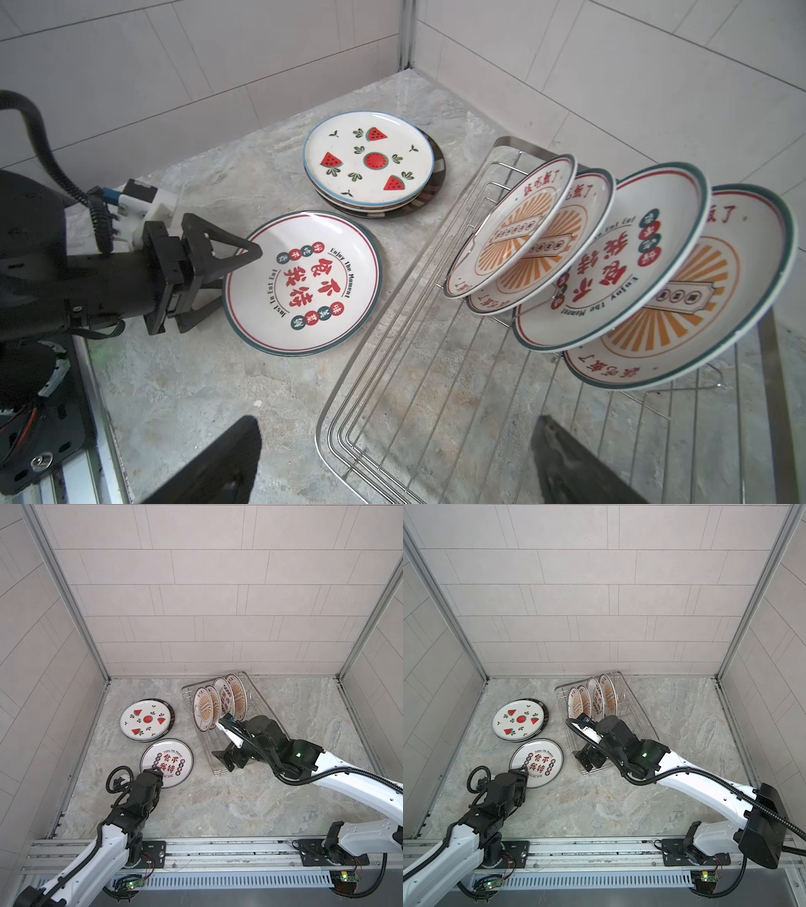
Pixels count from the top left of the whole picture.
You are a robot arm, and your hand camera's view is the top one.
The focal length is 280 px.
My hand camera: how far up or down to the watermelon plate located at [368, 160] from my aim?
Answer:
1.3 inches up.
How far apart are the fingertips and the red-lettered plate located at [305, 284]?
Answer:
12.2 inches.
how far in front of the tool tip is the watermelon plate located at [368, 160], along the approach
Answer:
16.8 inches.
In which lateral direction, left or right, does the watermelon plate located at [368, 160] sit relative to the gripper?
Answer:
Left.
